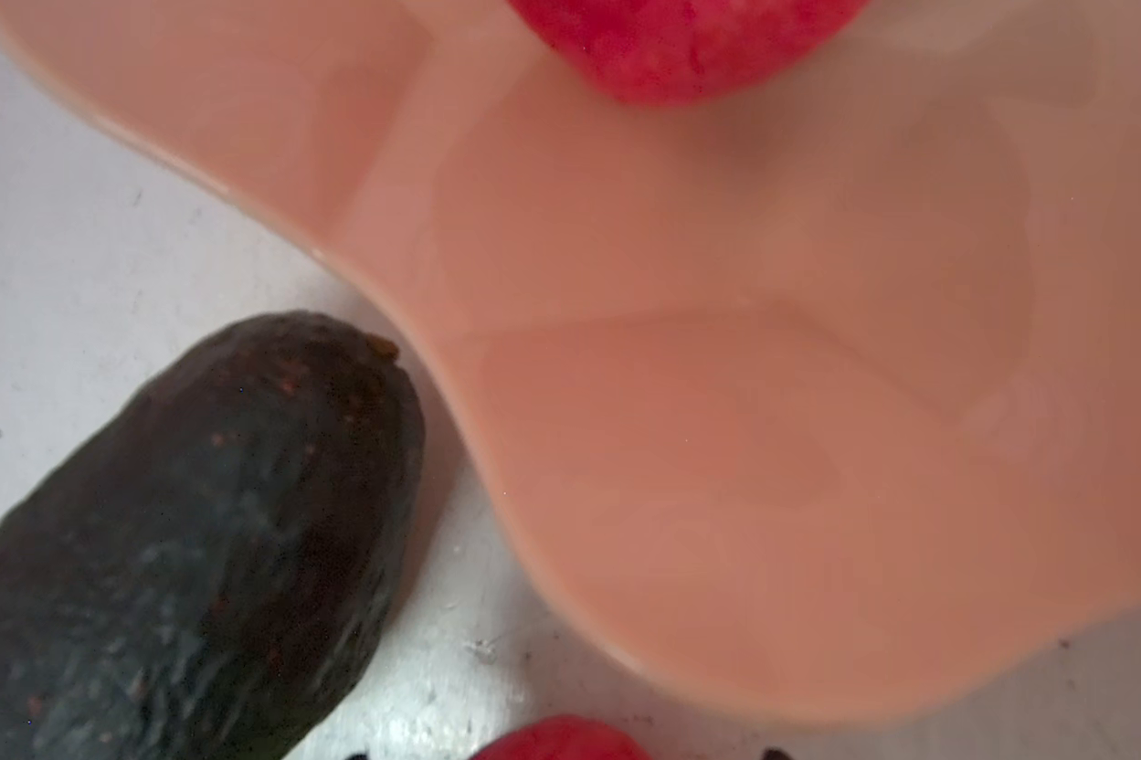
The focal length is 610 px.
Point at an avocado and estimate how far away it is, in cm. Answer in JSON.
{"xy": [166, 615], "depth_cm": 8.1}
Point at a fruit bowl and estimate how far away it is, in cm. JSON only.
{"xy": [940, 349], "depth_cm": 7.5}
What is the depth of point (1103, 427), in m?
0.063
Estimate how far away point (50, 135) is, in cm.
15.4
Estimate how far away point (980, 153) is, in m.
0.092
